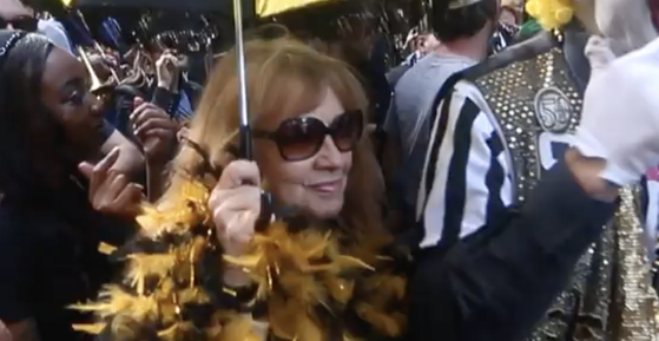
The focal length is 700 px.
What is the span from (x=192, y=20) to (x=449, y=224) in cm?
119

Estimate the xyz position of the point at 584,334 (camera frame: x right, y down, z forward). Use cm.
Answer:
(50, 32, 143)

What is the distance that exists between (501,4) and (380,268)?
4371mm

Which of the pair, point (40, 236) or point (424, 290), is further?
point (40, 236)

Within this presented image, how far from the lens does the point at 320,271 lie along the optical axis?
1.51 metres

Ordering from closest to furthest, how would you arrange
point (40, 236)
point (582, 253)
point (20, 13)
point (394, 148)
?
point (582, 253), point (40, 236), point (394, 148), point (20, 13)

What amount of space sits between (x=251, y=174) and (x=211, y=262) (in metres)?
0.21

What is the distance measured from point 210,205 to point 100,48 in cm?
155

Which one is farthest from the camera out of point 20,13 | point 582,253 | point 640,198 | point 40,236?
point 20,13

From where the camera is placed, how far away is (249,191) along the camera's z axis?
139 cm

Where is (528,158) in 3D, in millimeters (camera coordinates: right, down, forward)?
(390, -26, 1388)

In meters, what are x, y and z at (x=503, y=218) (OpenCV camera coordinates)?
(0.32, 0.09, 1.31)

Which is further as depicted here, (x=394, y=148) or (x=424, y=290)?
(x=394, y=148)

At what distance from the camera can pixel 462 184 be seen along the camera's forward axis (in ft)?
4.48

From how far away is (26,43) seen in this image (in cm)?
195

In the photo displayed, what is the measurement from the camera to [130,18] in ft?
6.89

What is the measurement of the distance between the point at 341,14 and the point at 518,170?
914 millimetres

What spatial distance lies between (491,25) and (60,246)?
2.15m

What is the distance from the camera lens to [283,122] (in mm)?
1527

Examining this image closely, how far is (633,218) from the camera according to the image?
1441 millimetres

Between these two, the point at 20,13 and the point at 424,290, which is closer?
the point at 424,290

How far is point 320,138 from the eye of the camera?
154 centimetres

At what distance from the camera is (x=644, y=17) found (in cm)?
133
